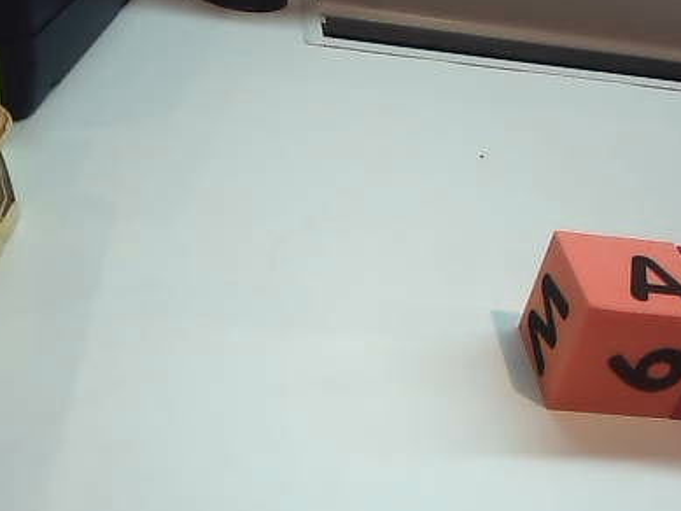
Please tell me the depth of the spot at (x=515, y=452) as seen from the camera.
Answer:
28.2cm
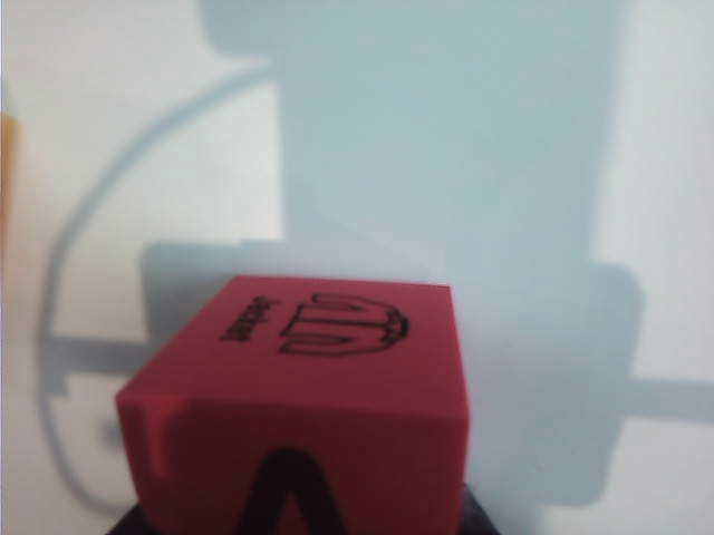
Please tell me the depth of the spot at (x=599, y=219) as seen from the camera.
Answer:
11.0cm
